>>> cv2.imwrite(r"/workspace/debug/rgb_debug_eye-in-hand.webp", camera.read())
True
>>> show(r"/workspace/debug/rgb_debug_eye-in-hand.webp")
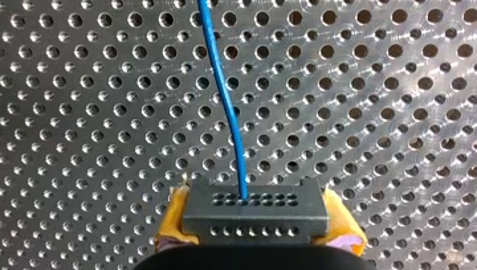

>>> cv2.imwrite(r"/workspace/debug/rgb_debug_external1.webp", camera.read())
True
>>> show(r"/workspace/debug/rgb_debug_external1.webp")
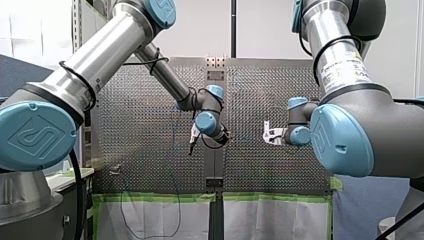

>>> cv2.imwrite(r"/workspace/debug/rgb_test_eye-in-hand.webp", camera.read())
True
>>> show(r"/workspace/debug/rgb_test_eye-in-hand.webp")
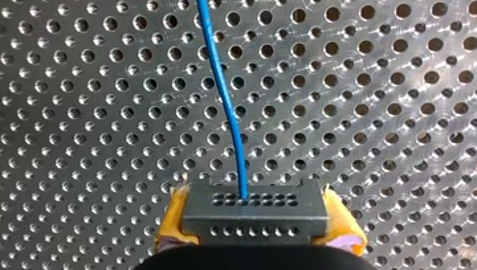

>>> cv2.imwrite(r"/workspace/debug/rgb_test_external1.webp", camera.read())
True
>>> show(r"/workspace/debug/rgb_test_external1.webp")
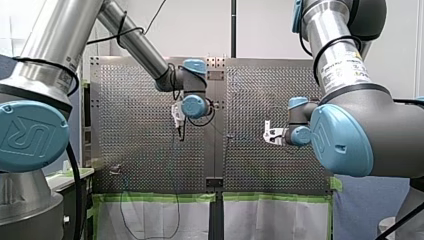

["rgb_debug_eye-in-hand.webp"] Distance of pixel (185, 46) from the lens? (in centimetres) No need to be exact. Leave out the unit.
26

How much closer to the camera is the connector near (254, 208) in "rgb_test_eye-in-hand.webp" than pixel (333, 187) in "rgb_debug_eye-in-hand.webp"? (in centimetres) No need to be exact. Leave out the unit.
17

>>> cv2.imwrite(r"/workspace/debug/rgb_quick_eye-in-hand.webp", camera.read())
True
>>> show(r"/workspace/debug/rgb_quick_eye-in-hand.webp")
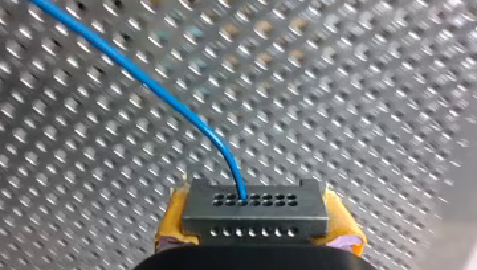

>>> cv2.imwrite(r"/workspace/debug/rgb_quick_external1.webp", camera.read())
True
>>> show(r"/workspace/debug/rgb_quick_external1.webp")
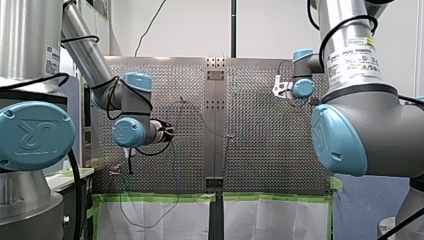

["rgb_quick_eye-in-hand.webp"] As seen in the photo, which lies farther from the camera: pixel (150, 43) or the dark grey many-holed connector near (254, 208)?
pixel (150, 43)

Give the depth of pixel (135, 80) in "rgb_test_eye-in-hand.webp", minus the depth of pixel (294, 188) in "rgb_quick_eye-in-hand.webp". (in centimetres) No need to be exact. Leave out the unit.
15

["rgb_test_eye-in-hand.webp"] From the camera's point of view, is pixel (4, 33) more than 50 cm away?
No.

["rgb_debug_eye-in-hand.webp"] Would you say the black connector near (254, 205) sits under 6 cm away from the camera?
No.

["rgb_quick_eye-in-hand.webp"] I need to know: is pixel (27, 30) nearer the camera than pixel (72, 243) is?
Yes.

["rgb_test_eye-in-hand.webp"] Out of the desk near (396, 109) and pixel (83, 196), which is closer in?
desk near (396, 109)

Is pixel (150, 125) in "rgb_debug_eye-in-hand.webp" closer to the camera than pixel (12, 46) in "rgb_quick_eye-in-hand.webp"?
No.

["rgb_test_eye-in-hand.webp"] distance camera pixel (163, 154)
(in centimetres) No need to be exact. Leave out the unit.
29

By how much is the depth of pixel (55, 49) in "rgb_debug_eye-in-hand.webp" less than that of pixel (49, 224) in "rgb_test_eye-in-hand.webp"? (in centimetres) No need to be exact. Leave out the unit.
6

